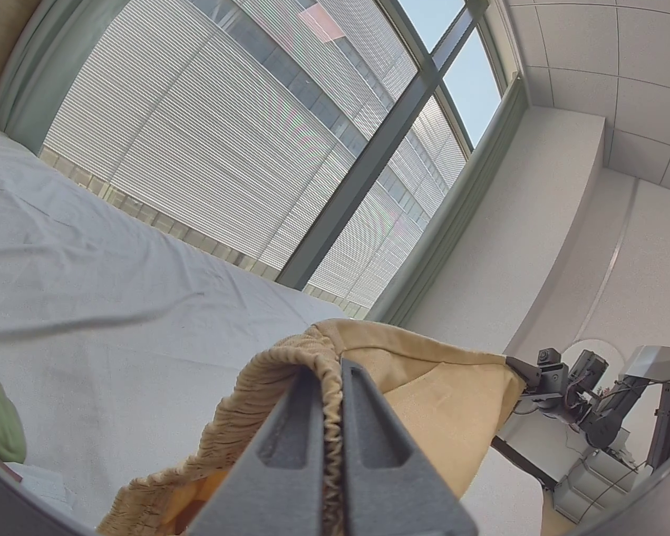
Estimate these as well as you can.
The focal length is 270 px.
Query: how far away is the surface at (368,61) from the camera in this shot
Measure in cm. Answer in JSON.
Result: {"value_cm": 126}
Query: how far away is the surface at (243,117) from the camera in this shot
Measure in cm. Answer in JSON.
Result: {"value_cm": 106}
Query: how far away is the surface at (457,284) from the camera in this shot
Measure in cm. Answer in JSON.
Result: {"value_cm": 207}
Query: how far away is the surface at (545,191) from the camera in this shot
Measure in cm. Answer in JSON.
Result: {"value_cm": 183}
